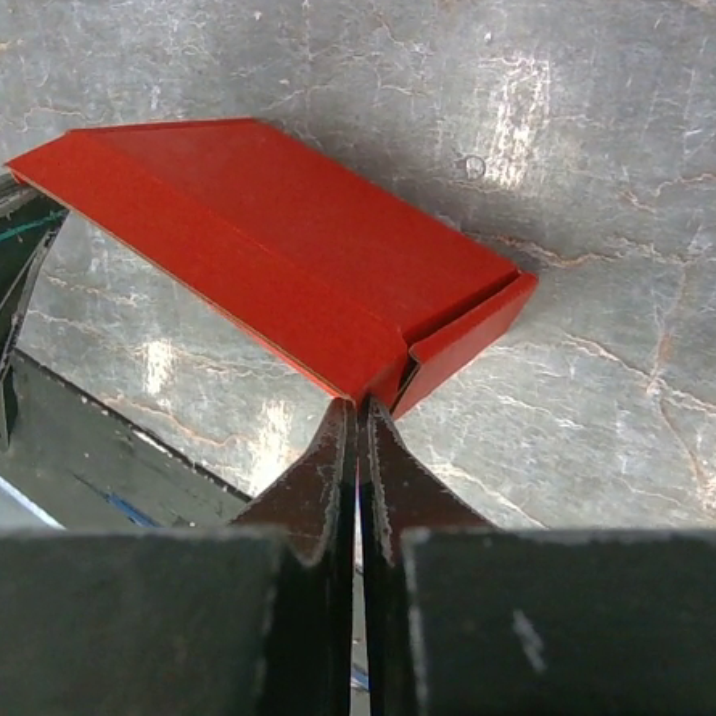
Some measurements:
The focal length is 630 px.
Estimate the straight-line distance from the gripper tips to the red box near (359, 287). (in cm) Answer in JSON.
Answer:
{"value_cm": 3.3}
